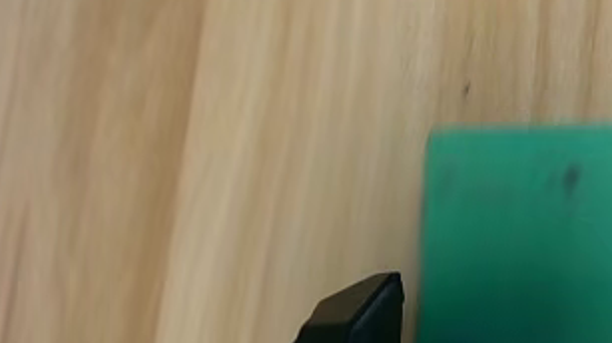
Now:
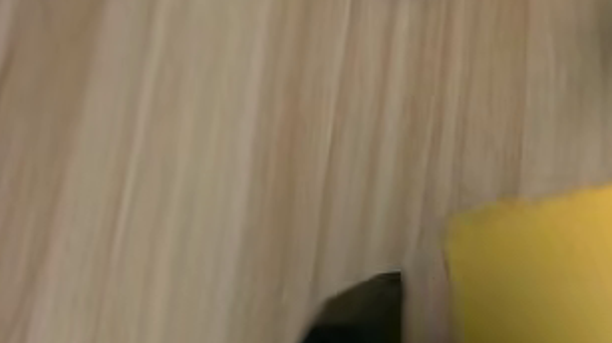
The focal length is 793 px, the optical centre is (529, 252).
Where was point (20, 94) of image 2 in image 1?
out of view
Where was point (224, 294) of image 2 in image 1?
out of view
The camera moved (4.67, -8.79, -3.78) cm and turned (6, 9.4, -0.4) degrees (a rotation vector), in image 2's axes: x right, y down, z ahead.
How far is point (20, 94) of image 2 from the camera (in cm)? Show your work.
In image 1: out of view, so can't triangulate
Depth by eye ≈ 23.7 cm
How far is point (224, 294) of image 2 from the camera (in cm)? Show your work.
In image 1: out of view, so can't triangulate
Depth by eye ≈ 21.7 cm
